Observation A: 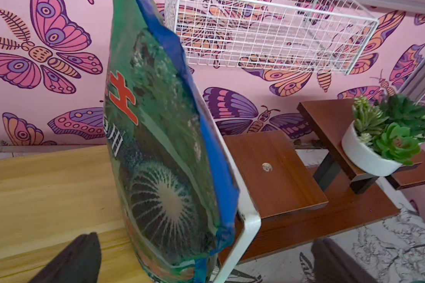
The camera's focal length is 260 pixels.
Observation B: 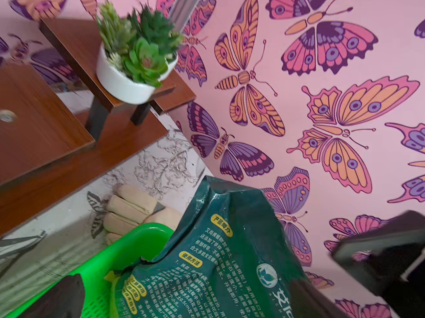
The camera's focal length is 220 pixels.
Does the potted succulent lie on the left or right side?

Left.

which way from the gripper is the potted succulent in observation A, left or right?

Right.

